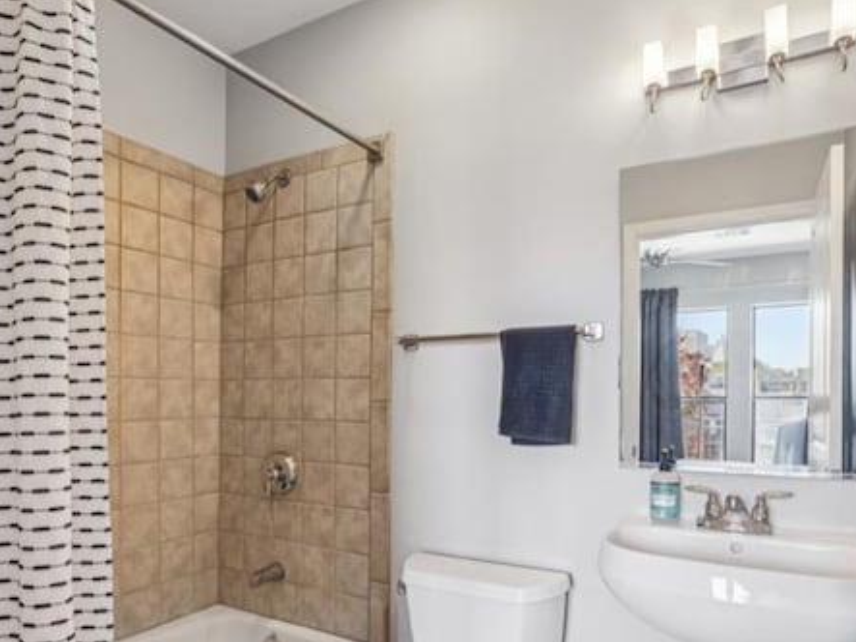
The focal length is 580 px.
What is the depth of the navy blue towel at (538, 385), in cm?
164.7
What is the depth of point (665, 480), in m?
1.505
